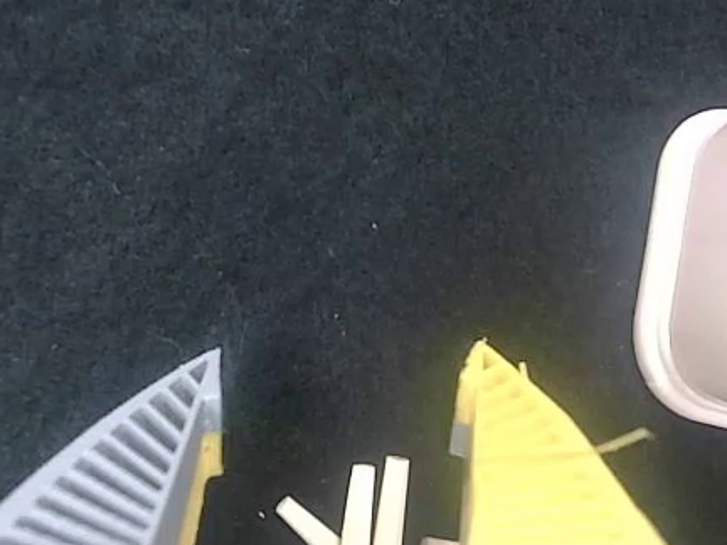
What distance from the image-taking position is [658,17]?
0.183 m

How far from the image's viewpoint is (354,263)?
0.156 m

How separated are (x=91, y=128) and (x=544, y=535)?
10.8cm

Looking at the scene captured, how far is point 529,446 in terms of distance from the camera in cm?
10.8

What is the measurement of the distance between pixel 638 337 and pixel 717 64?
0.070 m

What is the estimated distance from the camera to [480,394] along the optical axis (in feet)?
0.398

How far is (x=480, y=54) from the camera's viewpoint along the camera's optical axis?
0.557 feet

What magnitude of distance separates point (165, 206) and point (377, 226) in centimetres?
4.3

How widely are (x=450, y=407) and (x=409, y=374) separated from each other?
11 mm

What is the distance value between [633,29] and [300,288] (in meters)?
0.100

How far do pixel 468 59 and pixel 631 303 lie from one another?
64mm

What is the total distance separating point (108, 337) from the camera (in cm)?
14.1

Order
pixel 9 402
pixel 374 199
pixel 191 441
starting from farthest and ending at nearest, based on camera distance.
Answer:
pixel 374 199 > pixel 9 402 > pixel 191 441

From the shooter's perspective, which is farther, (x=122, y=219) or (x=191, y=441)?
(x=122, y=219)

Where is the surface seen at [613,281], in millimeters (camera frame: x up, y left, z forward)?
(-2, -54, 172)

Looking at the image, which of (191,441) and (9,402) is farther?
(9,402)

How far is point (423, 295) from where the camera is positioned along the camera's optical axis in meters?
0.160

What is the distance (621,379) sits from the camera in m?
0.169

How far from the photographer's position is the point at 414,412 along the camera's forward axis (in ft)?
0.513

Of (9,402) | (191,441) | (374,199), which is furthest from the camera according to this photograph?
(374,199)

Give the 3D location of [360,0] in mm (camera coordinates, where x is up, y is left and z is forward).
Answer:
(58, 1, 164)

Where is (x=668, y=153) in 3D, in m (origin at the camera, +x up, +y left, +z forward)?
(0.026, -0.066, 0.172)

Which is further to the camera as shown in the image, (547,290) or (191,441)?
(547,290)
